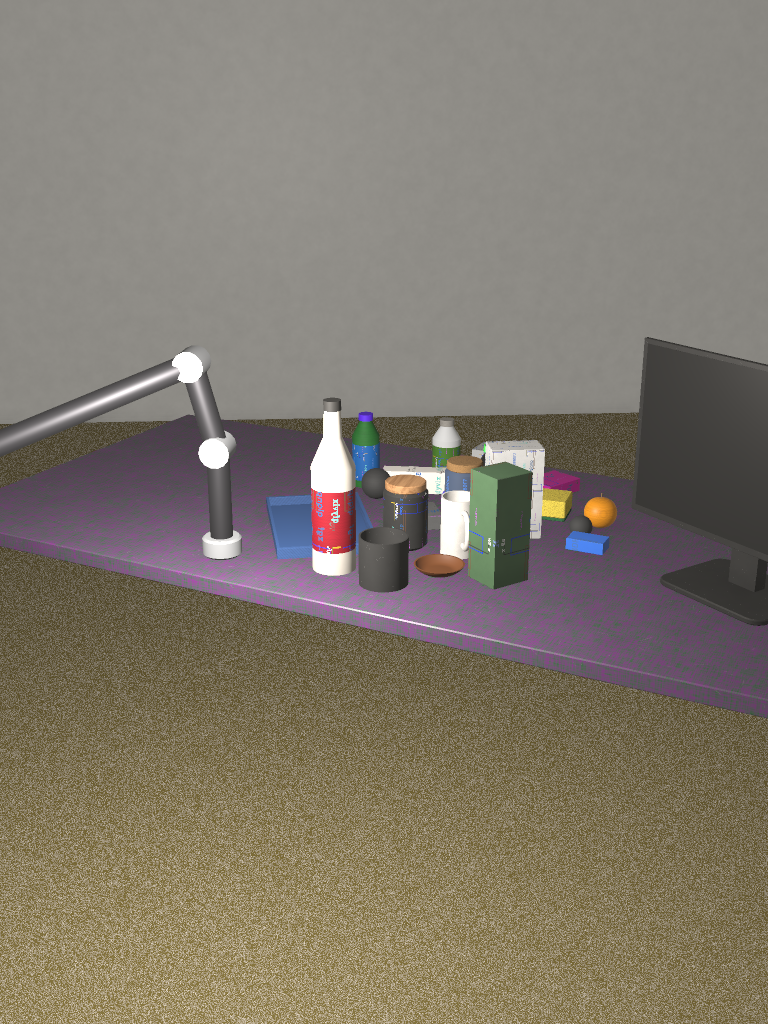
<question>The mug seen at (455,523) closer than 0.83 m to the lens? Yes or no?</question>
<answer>No.</answer>
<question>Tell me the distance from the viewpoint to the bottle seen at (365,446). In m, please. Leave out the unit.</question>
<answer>2.4</answer>
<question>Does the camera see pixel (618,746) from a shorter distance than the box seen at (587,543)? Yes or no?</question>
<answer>No.</answer>
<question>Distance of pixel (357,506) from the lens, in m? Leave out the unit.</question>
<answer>2.3</answer>
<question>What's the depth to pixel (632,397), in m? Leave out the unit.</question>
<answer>5.7</answer>
